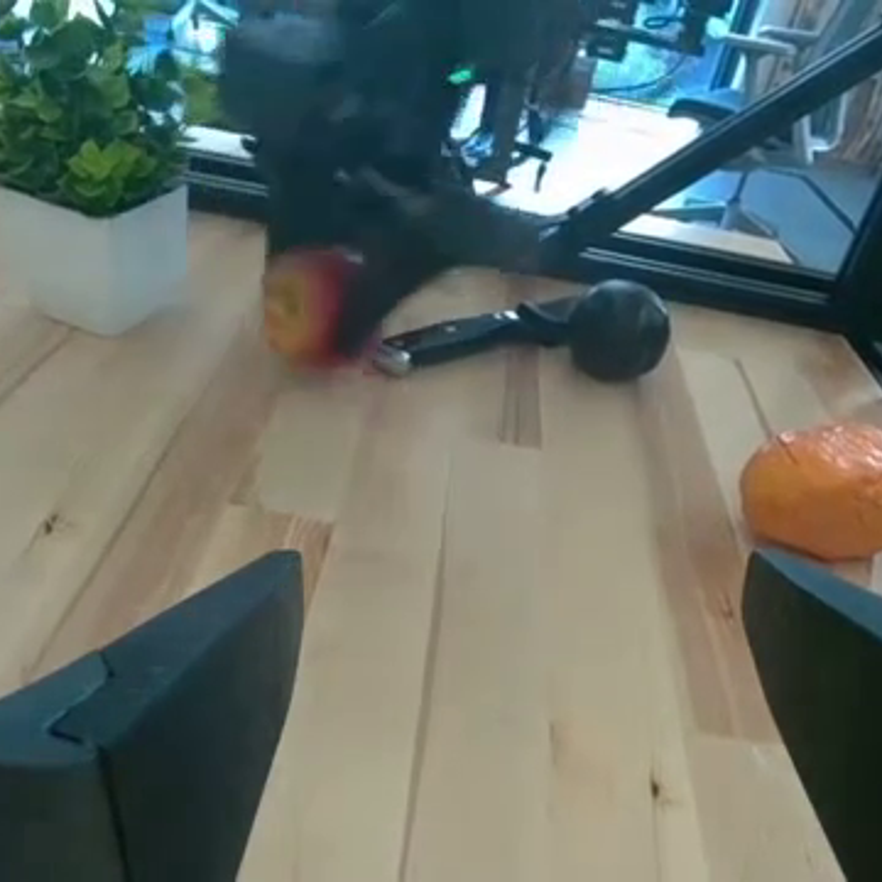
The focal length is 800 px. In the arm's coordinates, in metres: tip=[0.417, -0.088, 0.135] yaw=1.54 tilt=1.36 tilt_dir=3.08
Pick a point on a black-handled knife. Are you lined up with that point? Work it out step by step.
Black-handled knife: at (474, 331)
Where the gripper would land, going straight down: below the picture
Error right in the picture ~ 0.012 m
Error up in the picture ~ 0.339 m
Picture right, in the arm's axes = (cos(yaw), sin(yaw)) = (cos(1.54), sin(1.54)) = (0.031, 1.000)
Picture up, in the arm's axes = (-sin(yaw), cos(yaw)) = (-1.000, 0.031)
Move = error right * picture right + error up * picture up = 0.012 * (0.031, 1.000) + 0.339 * (-1.000, 0.031) = (-0.339, 0.023) m
New position = tip + move = (0.417, -0.088) + (-0.339, 0.023) = (0.078, -0.065) m
Length of the move = sqrt((-0.339)**2 + 0.023**2) = 0.340 m
Lined up (within 0.02 m)? 0.340 >= 0.02, so no
